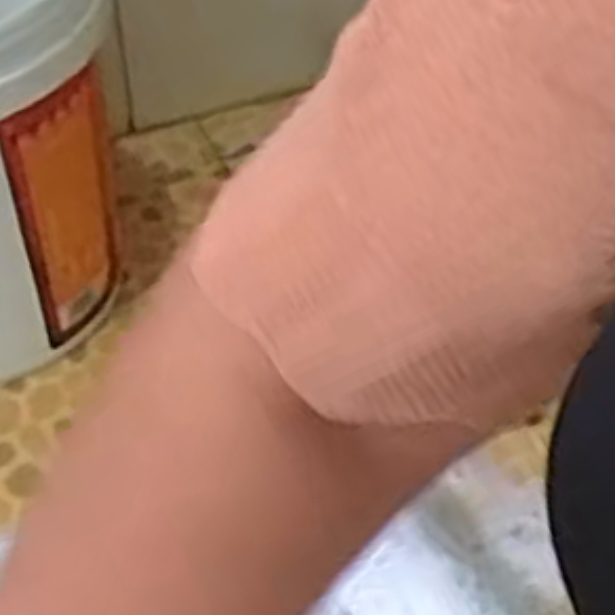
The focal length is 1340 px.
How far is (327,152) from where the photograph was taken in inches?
10.14

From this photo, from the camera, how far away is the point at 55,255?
68.9cm

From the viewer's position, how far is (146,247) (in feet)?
2.618

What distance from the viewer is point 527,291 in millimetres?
242

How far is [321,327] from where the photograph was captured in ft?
0.873

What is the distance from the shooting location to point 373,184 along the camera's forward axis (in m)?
0.249

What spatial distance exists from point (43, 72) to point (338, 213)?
40.4 centimetres

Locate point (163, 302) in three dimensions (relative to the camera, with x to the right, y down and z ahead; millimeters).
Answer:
(-32, -1, 294)

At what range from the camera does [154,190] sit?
847 millimetres

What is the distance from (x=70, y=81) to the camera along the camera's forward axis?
644mm

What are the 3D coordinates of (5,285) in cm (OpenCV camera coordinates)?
(-15.3, -1.1, 67.3)

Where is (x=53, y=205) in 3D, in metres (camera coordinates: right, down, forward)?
(-0.128, -0.051, 0.671)

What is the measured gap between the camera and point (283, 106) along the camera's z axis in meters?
0.927
